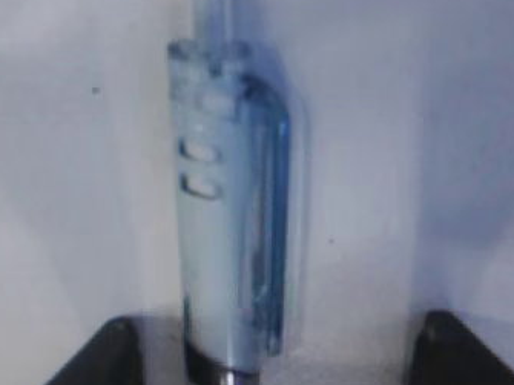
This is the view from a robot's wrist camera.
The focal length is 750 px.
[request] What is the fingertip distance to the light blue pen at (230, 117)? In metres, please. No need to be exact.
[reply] 0.04
